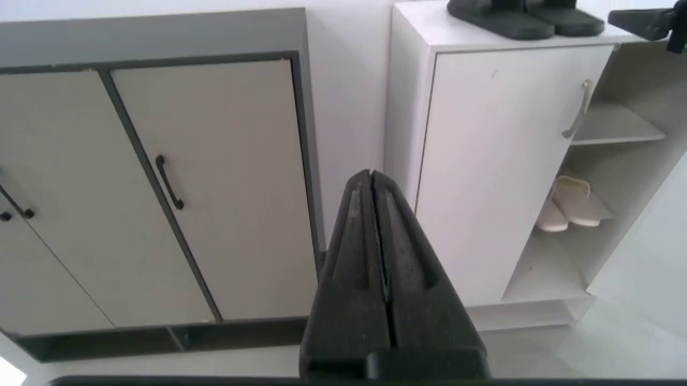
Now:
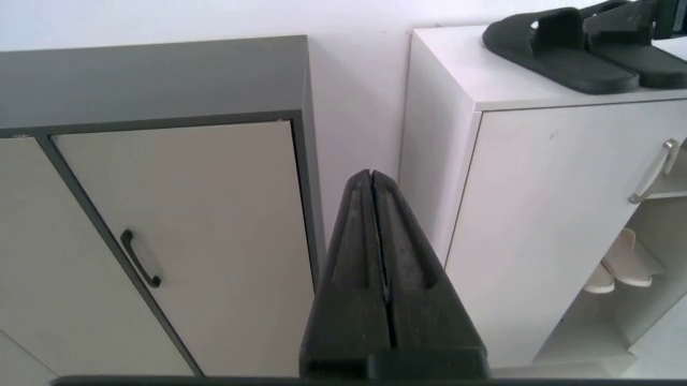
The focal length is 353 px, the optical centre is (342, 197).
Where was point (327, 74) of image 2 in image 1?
[321, 45]
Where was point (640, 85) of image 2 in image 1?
[555, 33]
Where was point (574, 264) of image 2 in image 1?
[527, 196]
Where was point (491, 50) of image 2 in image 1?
[452, 15]
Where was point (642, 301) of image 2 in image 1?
[596, 243]
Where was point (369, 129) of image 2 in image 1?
[357, 94]
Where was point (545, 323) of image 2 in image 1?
[510, 258]
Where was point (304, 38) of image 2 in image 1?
[302, 9]
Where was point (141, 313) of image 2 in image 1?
[165, 239]
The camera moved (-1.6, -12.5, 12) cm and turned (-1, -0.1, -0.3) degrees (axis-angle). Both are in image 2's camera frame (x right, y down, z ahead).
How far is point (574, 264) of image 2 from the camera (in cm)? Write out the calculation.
Match in image 1: (527, 196)
Lens distortion: small
Corrected for the turn = (527, 196) rotated by (1, 0.1, 0.3) degrees = (528, 191)
Shift in y = 191 - 264 = -73 px
Pixels from centre = 191 - 197 = -6 px
Depth = (focal length * move down - pixels from centre * move ahead) / shift = (353 * (-12.5) - (-6) * 12) / (-73) = (-4412.5 - (-72)) / (-73) = -4340.5 / (-73) = 59.5 cm
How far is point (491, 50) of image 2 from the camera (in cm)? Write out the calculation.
Match in image 1: (452, 15)
Lens distortion: small
Corrected for the turn = (452, 15) rotated by (1, 0.1, 0.3) degrees = (455, 8)
Shift in y = 8 - 50 = -42 px
Pixels from centre = 8 - 197 = -189 px
Depth = (focal length * move down - pixels from centre * move ahead) / shift = (353 * (-12.5) - (-189) * 12) / (-42) = (-4412.5 - (-2268)) / (-42) = -2144.5 / (-42) = 51.1 cm
